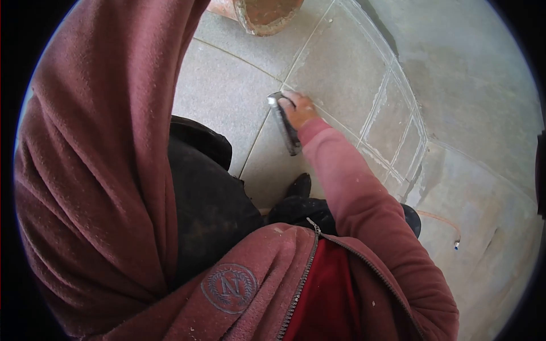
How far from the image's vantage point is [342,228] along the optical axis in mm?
273

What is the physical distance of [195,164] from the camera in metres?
0.122

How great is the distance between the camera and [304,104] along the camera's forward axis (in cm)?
34.6

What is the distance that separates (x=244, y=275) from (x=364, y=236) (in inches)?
7.62

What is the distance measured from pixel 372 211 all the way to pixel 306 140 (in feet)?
0.633

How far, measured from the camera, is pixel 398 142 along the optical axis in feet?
2.690

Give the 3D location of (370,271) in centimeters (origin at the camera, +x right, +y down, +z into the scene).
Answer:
(8.5, 9.3, 13.3)

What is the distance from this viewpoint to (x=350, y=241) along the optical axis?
0.613 ft

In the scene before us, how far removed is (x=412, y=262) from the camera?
0.464ft

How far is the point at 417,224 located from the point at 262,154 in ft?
1.400

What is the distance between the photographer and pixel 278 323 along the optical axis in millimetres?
90

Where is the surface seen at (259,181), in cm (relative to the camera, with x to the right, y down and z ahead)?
(-6.4, 2.0, 50.4)

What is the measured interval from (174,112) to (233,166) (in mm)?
208

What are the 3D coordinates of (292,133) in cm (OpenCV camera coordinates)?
(2.7, -9.8, 41.5)

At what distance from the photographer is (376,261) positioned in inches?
5.54

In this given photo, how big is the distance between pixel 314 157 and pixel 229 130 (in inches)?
8.42

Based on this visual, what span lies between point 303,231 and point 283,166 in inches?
12.81

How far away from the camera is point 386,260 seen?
0.550ft
